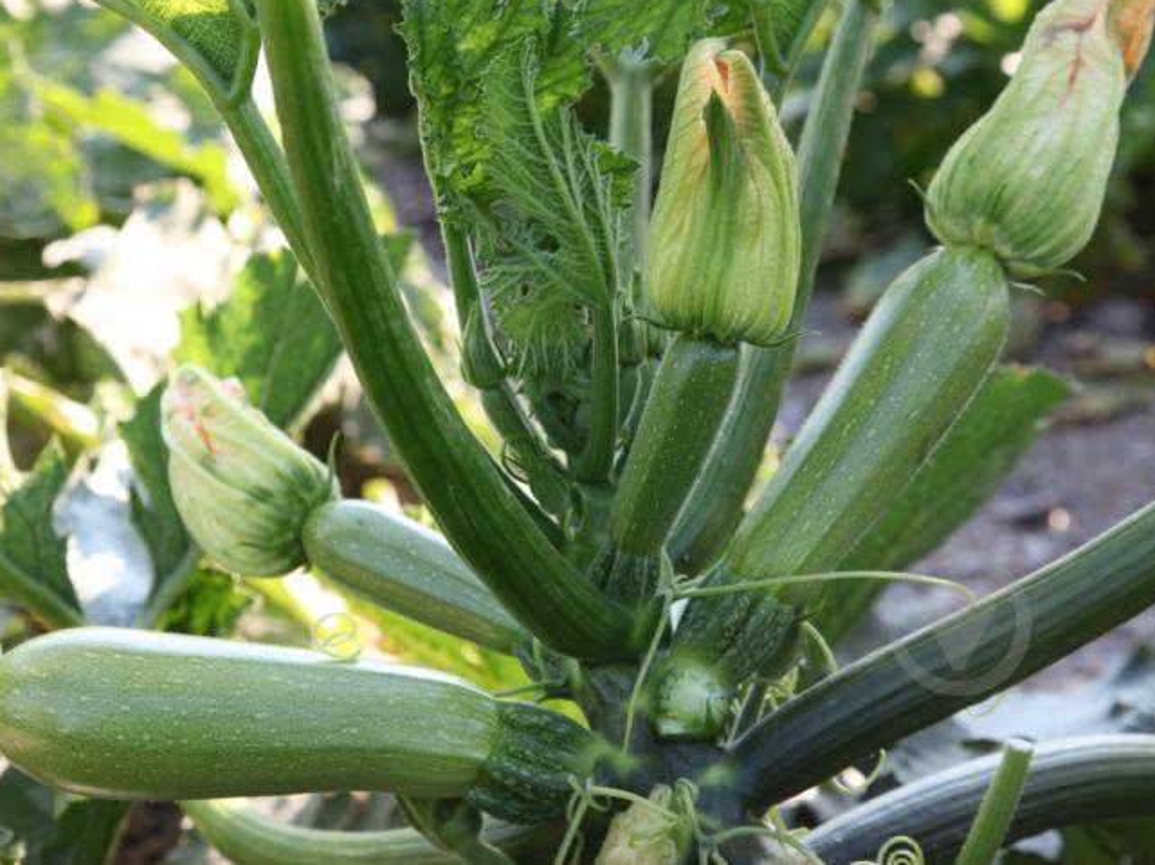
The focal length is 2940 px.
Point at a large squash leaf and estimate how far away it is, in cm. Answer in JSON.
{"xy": [518, 154], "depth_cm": 74.1}
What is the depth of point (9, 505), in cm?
91.0
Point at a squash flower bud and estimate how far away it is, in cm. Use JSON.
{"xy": [1051, 127], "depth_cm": 73.6}
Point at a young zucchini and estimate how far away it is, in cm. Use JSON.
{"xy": [265, 727], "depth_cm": 70.9}
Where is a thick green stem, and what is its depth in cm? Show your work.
Location: (775, 363)
Endpoints: (700, 568), (867, 11)
Apparent span = sqrt((867 - 700)**2 + (568 - 11)**2) = 581 px
True span ~ 15.9 cm
Distance from the camera = focal length * true span / apparent span = 2940 * 15.9 / 581 = 80.5 cm
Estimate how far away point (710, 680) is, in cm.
75.5
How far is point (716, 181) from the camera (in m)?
0.705
